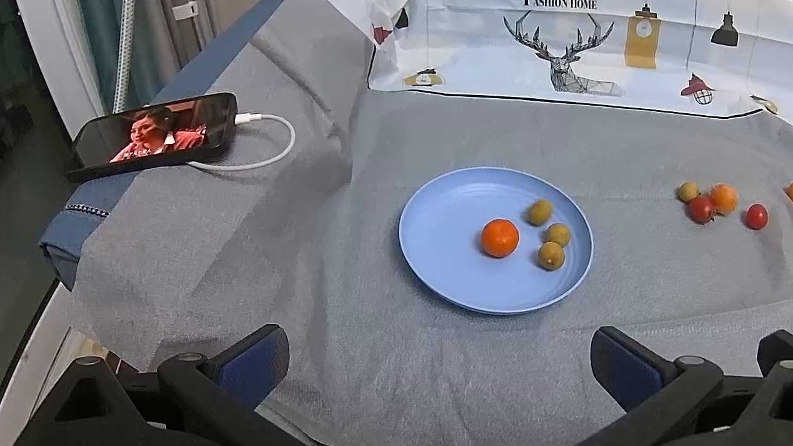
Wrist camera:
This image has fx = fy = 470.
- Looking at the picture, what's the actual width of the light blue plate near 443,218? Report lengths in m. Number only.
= 0.192
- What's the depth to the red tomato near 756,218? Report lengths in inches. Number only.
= 19.0
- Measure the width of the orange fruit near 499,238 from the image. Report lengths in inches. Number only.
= 1.5
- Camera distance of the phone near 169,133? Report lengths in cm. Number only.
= 32.5
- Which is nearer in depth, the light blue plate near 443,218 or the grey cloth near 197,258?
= grey cloth
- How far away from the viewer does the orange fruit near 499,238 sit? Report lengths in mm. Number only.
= 444
